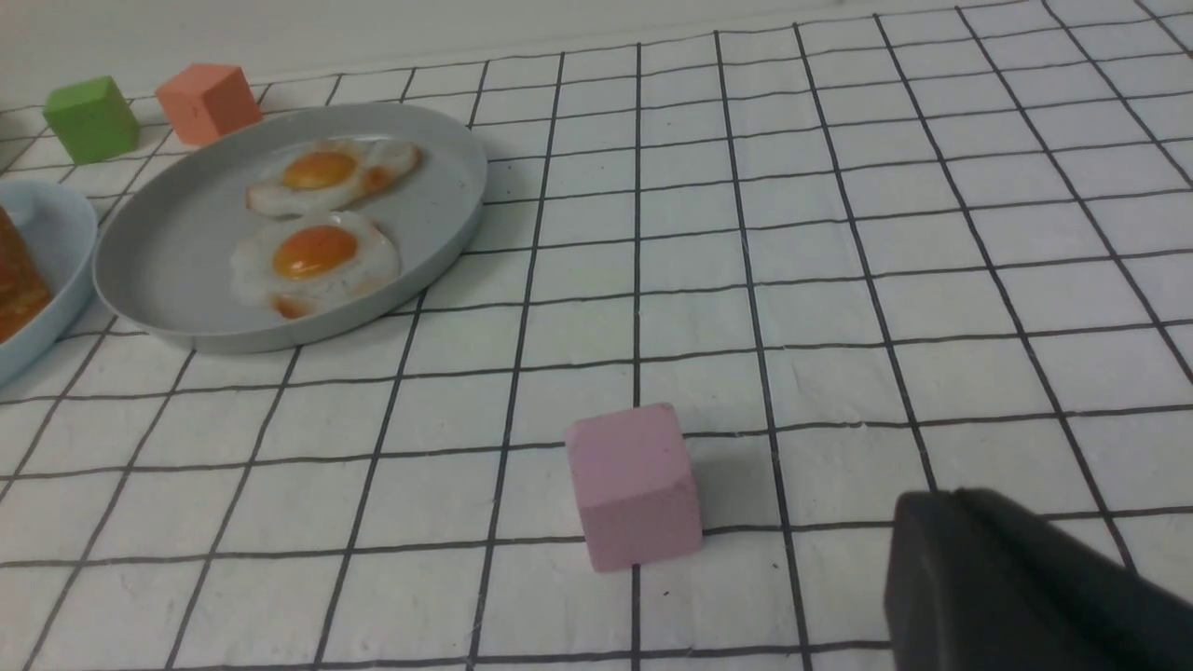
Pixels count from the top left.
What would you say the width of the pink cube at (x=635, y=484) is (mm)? I'd put it at 35 mm.
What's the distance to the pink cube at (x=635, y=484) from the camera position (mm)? About 243 mm from the camera.
